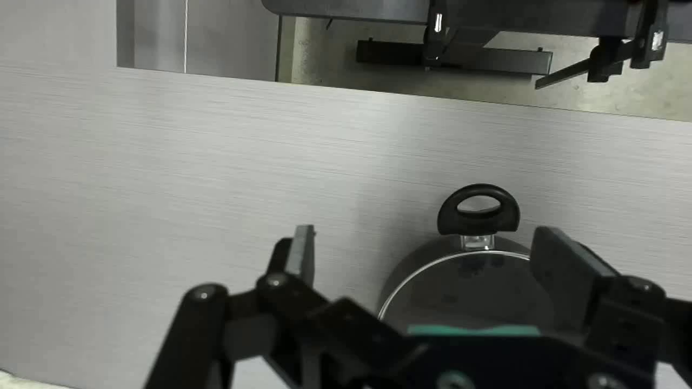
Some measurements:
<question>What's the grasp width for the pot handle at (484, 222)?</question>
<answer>Somewhere near 6 centimeters.</answer>
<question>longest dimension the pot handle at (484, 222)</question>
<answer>I'd say 8 centimeters.</answer>
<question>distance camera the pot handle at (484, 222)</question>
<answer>Depth: 43 centimeters.</answer>
